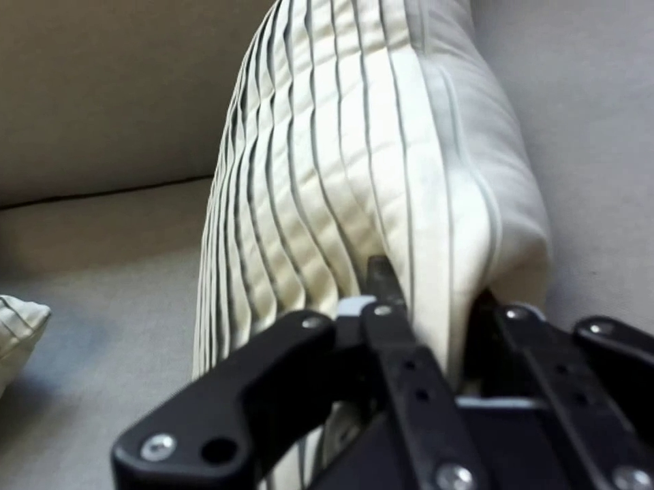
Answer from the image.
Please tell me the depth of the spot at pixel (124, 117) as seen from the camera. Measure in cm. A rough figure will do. 51 centimetres
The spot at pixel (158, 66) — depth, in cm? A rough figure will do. 47 centimetres
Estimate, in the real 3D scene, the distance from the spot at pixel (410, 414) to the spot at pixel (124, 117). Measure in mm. 507 millimetres
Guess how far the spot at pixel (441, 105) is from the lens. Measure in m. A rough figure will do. 0.17 metres
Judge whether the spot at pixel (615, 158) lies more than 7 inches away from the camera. yes
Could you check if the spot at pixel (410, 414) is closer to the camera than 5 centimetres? no
